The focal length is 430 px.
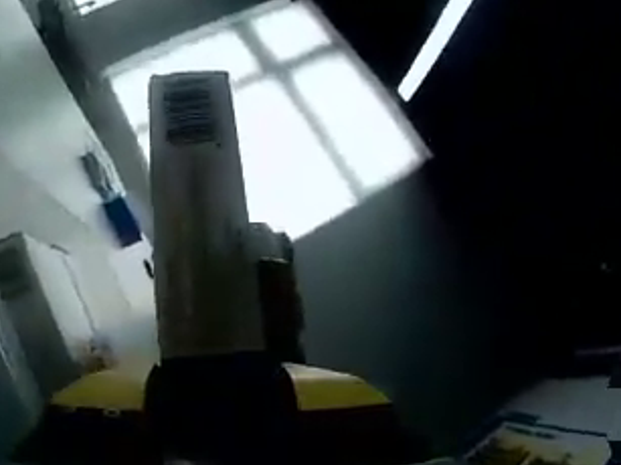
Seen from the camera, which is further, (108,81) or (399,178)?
(399,178)

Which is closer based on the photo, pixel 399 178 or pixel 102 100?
pixel 102 100

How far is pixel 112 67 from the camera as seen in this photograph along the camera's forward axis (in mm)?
2154

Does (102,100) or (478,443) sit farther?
(478,443)

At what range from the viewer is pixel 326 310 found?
2.297 metres

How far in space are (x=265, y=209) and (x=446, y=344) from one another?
1.380m

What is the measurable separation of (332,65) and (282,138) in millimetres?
645

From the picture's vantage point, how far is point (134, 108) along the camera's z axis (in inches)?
86.52

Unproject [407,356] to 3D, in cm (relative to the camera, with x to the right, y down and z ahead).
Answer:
(58.4, 73.1, 239.9)

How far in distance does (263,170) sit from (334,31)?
1.155 meters

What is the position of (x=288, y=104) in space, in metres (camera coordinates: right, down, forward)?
(-0.122, -0.759, 2.456)

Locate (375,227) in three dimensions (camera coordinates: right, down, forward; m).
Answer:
(0.377, -0.024, 2.470)

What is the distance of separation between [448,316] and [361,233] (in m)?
0.776

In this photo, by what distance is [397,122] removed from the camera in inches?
104.41

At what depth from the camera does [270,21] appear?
8.302 feet

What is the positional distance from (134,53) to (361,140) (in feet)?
4.818

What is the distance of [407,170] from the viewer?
2610 mm

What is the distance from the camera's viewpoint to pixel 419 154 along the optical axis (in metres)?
2.659

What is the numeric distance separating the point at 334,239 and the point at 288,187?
0.391 metres

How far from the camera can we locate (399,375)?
7.764 feet

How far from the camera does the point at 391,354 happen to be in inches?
93.33
